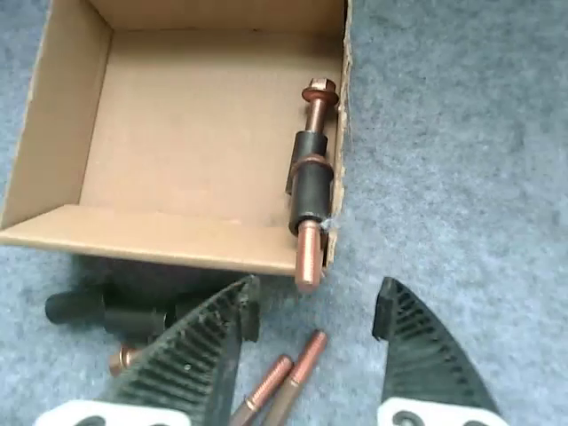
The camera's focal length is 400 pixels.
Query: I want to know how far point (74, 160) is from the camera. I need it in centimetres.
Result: It's roughly 22.6 cm from the lens.
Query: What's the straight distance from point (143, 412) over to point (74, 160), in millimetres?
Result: I'd say 191 mm.
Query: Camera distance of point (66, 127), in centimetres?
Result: About 21.7 cm from the camera.
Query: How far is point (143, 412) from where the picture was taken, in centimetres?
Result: Approximately 7.4 cm.
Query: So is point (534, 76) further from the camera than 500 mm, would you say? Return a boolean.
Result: False
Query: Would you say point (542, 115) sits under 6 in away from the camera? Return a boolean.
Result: False
